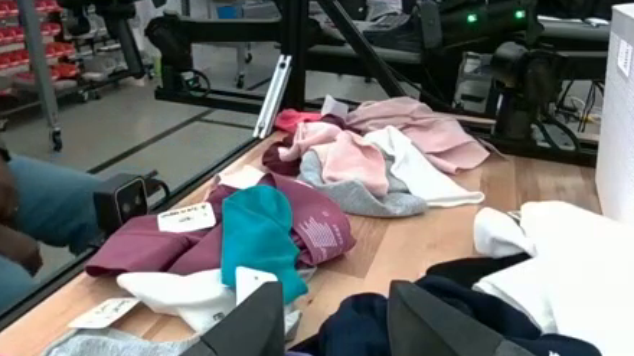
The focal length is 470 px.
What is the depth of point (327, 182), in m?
0.53
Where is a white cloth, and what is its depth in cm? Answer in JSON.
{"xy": [431, 185], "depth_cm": 57.0}
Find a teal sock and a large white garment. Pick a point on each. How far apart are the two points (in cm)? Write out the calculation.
Teal sock: at (258, 247), depth ≈ 38.3 cm
Large white garment: at (610, 278), depth ≈ 32.0 cm
Difference in the image plane ≈ 24.8 cm
Depth difference = 38.3 − 32.0 = 6.3 cm
Total distance = √(difference in the image plane² + depth difference²) = √(24.8² + 6.3²) = 25.6 cm
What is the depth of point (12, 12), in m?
2.98
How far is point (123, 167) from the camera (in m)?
2.67
